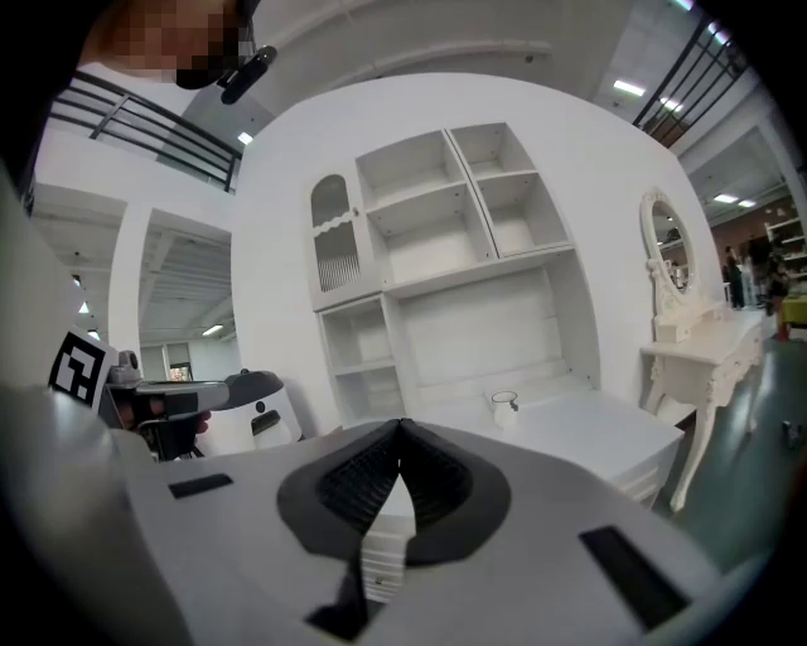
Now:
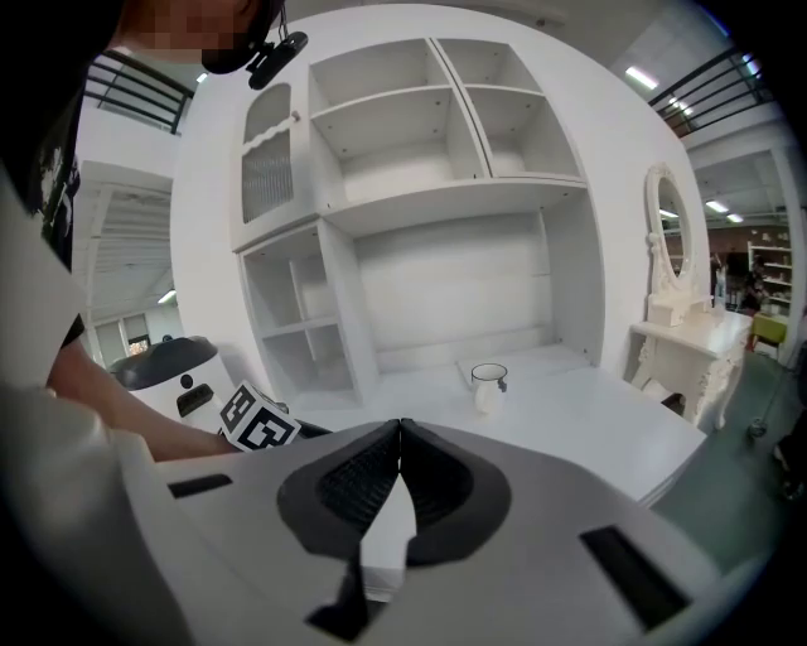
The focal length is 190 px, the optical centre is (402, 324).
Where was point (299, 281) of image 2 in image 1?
[357, 333]
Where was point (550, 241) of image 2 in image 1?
[554, 288]
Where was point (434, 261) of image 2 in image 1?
[462, 315]
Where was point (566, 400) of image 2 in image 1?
[568, 416]
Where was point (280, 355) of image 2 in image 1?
[347, 390]
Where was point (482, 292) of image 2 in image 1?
[502, 336]
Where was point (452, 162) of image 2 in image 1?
[470, 237]
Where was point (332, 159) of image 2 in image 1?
[381, 240]
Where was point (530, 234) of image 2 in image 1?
[537, 285]
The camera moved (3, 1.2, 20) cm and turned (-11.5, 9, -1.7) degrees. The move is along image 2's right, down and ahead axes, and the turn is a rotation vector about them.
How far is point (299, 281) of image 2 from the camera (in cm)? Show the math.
Same point in image 1: (357, 333)
Lens distortion: too large to triangulate
Depth by eye ≈ 69.5 cm
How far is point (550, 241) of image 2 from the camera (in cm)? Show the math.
Same point in image 1: (554, 288)
Lens distortion: too large to triangulate
Depth by eye ≈ 53.6 cm
